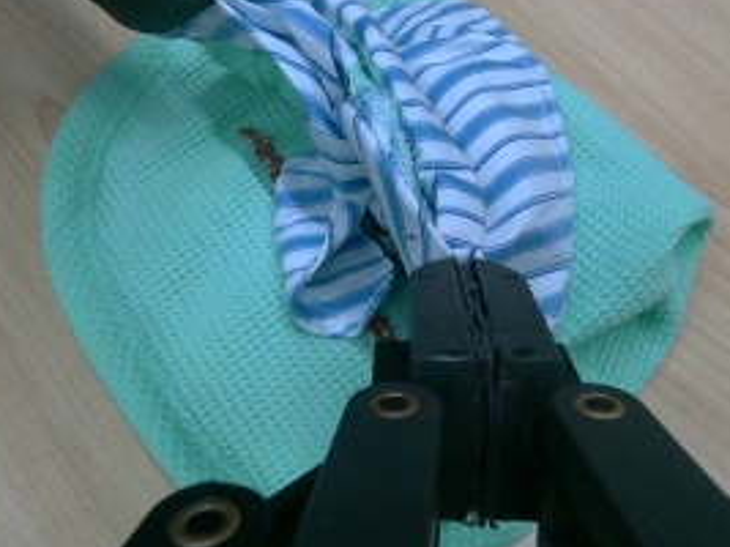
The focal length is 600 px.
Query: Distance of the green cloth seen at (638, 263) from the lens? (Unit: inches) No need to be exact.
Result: approximately 5 in
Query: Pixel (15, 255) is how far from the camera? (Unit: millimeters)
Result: approximately 164 mm
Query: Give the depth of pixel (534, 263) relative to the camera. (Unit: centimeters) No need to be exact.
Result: approximately 12 cm
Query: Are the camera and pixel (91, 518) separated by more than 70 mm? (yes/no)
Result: yes
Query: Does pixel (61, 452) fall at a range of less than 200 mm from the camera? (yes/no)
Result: yes
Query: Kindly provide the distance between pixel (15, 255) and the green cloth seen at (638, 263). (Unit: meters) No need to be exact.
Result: approximately 0.16 m
